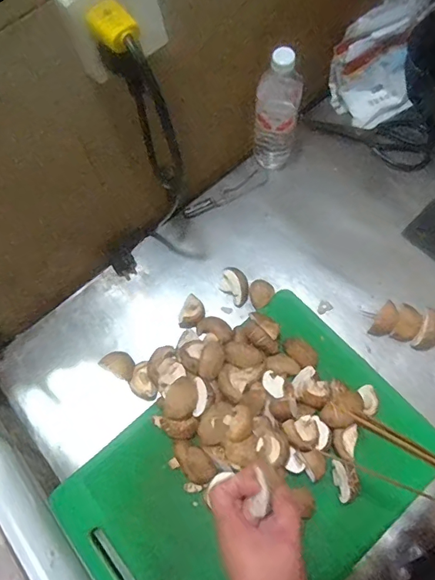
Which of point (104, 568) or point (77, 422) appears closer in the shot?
point (104, 568)

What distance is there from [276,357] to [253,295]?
11.3 centimetres

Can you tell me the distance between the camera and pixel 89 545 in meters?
0.629

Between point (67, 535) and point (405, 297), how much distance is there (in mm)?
603

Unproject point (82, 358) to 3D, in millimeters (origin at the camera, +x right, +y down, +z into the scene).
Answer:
(-219, 110, 732)

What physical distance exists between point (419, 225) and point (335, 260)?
0.523 feet

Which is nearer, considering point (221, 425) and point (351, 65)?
point (221, 425)

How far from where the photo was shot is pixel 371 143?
0.837m

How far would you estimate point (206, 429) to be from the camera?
1.985 feet

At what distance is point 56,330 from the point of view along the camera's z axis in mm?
752

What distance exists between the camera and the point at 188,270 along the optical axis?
2.514 feet

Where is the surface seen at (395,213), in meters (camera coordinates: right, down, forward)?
(0.307, -0.132, 0.785)

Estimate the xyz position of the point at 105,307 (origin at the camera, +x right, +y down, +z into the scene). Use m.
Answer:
(-0.186, 0.029, 0.753)

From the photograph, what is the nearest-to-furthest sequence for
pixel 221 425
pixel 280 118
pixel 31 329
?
pixel 221 425, pixel 280 118, pixel 31 329

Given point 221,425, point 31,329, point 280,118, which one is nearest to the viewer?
point 221,425

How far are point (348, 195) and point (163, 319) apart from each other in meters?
0.389

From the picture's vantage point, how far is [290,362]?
0.662 meters

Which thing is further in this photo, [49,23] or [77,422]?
[77,422]

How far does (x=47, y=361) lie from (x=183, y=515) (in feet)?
1.035

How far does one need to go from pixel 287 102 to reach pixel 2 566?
73.7 cm

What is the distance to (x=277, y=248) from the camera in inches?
30.38

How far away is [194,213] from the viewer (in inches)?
31.51

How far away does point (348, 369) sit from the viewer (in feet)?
2.229
